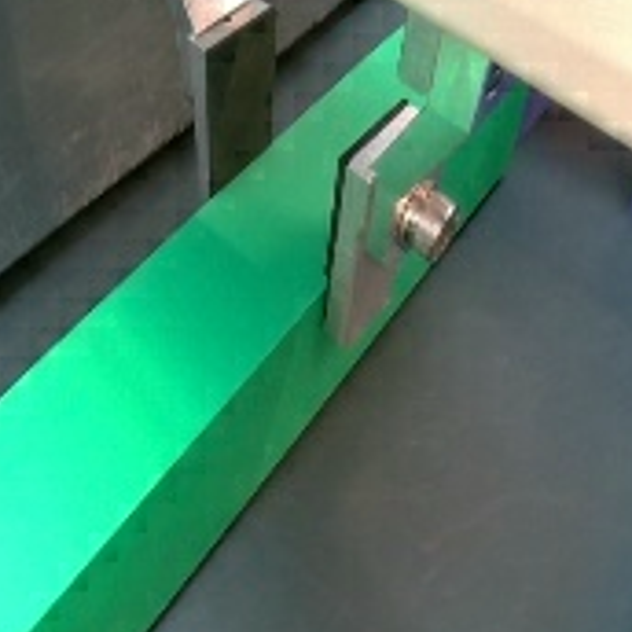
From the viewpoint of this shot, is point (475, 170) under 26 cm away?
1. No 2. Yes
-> 2. Yes
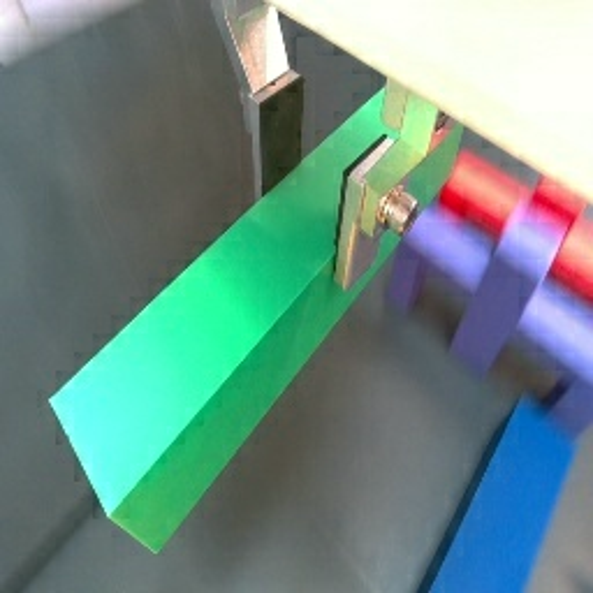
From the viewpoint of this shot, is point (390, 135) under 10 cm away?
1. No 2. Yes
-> 1. No
